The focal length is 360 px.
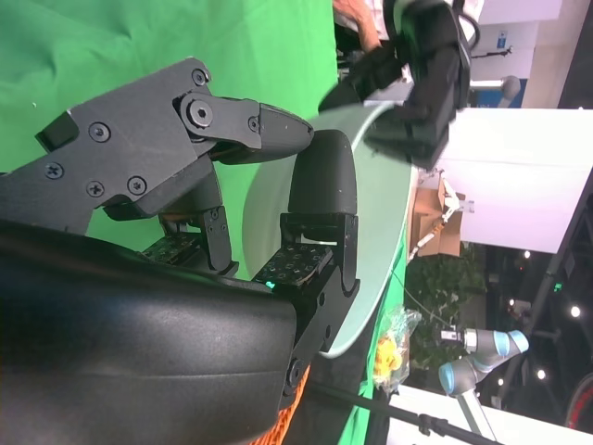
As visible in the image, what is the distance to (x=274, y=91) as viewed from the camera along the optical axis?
0.506 meters

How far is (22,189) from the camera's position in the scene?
0.251 feet

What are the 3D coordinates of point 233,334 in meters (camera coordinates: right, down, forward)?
(-0.017, 0.027, 0.087)

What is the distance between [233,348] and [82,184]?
0.176ft

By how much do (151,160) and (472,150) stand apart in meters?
2.758

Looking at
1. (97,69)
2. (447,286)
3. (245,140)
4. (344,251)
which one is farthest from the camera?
(447,286)

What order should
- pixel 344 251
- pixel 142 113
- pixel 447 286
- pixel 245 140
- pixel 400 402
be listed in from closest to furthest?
pixel 142 113 → pixel 245 140 → pixel 344 251 → pixel 400 402 → pixel 447 286

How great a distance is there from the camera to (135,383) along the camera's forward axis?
0.230 feet

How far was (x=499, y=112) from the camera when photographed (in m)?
2.355

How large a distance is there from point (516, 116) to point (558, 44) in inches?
123.31

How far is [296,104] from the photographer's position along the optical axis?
1.903ft

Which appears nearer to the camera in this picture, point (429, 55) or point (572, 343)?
point (429, 55)

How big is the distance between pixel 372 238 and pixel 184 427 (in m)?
0.316

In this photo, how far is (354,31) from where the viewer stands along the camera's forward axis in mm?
1151

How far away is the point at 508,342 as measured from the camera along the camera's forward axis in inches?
45.84

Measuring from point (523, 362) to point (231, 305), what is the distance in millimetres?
6902

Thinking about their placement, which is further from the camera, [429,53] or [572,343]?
[572,343]

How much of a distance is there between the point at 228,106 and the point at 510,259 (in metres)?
6.177

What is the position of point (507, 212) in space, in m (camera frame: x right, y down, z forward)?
(1.520, -0.065, 2.639)

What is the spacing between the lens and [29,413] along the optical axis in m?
0.060

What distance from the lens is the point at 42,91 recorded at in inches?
8.56

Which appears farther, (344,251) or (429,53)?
(429,53)

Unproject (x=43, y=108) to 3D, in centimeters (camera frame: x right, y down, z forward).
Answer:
(-15.9, -7.0, 21.9)
